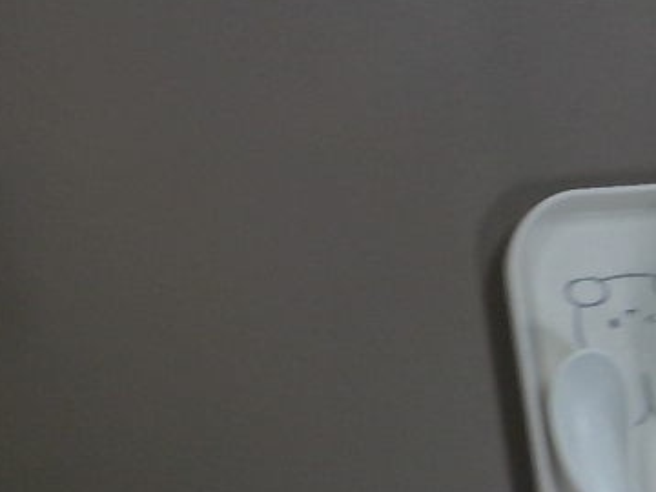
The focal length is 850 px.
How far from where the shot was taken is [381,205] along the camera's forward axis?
34.0 centimetres

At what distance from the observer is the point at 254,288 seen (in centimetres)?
32.5

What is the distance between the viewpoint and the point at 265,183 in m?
0.331

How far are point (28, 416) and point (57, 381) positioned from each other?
1.6cm

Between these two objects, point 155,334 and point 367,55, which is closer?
point 155,334

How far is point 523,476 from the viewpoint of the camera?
340mm

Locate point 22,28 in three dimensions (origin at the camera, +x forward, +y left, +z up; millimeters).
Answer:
(316, 114, 82)

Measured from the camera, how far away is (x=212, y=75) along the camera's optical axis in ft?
1.084

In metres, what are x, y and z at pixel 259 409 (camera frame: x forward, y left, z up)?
(0.321, 0.026, -0.062)

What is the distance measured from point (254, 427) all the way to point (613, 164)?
0.612 feet

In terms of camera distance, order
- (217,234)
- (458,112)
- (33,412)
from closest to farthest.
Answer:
(33,412) → (217,234) → (458,112)

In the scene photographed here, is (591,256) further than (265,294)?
Yes

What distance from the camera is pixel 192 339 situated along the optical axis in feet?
1.045

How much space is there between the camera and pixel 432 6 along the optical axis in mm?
354

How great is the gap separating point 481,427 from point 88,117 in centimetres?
19.5

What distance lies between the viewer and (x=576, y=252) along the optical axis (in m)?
0.355

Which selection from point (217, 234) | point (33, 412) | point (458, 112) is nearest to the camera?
point (33, 412)

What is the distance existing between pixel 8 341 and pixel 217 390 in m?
0.078

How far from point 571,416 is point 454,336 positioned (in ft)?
0.177

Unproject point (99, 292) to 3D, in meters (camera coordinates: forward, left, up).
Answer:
(0.313, 0.085, -0.017)

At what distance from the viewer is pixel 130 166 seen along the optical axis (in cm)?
32.0

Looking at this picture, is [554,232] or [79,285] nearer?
[79,285]

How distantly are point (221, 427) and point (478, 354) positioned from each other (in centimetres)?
10.6
